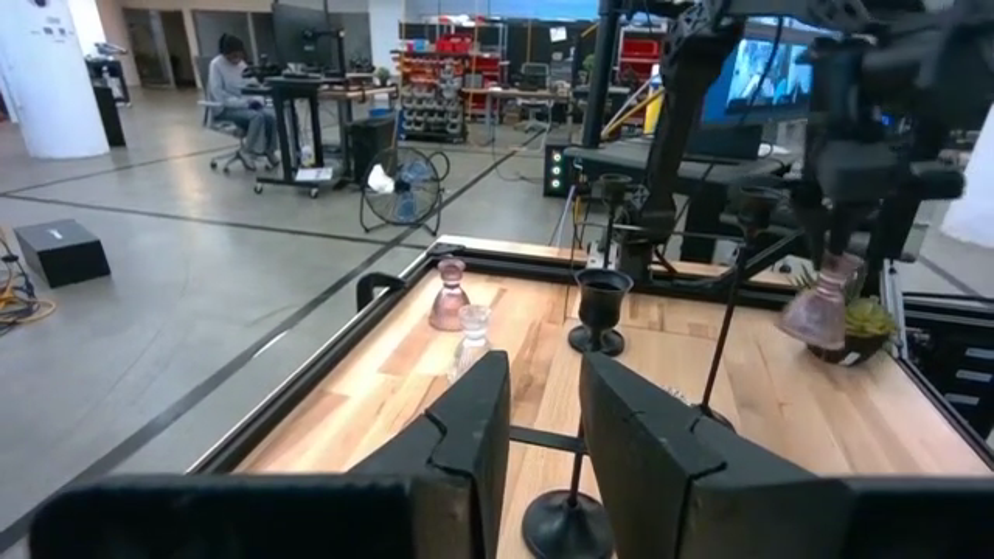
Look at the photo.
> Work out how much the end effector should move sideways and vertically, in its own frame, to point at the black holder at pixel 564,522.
Move 0.034 m to the right and 0.231 m down.
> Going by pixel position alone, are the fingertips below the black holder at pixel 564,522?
Nope.
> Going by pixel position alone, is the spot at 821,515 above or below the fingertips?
In the 2D image, the spot at 821,515 is below the fingertips.
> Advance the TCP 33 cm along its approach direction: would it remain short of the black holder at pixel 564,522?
Nope.
